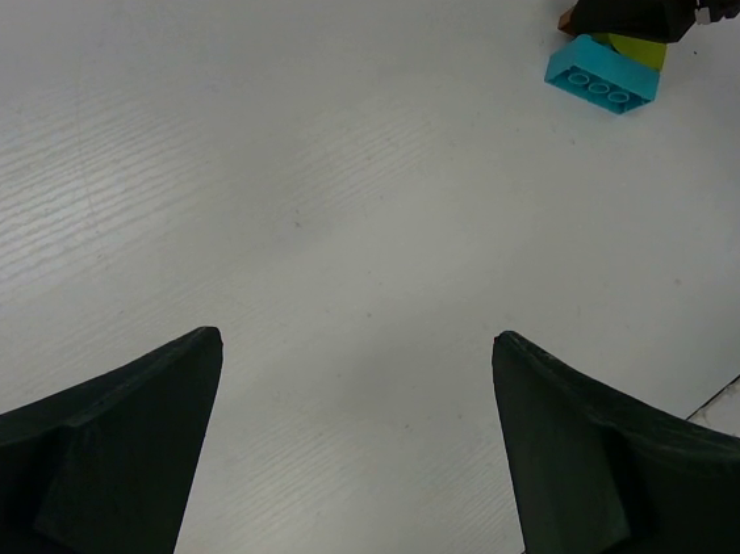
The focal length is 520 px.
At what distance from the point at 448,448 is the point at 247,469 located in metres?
0.12

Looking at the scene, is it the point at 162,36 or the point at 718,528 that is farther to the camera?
the point at 162,36

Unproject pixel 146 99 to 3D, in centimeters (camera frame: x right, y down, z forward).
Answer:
(-12.0, -9.6, 27.6)

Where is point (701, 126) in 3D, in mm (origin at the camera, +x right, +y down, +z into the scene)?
(245, -111, 376)

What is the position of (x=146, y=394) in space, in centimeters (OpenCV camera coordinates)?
(-4.5, 2.4, 10.2)

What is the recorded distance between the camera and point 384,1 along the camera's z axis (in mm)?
311

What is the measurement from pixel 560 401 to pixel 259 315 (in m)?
0.22

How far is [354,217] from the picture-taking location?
307 mm

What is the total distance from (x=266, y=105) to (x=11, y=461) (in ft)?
0.85

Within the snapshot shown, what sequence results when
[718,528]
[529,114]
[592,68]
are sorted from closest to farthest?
[718,528]
[592,68]
[529,114]

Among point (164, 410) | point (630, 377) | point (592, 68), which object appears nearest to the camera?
point (164, 410)

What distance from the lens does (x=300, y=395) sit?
300 mm

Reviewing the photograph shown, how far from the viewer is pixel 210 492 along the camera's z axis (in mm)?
287

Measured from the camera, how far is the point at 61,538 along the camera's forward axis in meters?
0.07

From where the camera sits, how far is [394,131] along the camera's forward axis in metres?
0.31

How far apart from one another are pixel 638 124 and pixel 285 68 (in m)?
0.25

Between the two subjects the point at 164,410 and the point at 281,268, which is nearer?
the point at 164,410

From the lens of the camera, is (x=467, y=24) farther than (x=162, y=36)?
Yes

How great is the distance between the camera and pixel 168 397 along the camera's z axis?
0.372 ft

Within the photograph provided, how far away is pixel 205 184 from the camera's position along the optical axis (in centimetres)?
28.5

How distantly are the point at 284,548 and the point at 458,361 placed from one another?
0.15m

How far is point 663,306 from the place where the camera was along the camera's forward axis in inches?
14.50

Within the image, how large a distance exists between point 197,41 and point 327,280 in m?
0.15
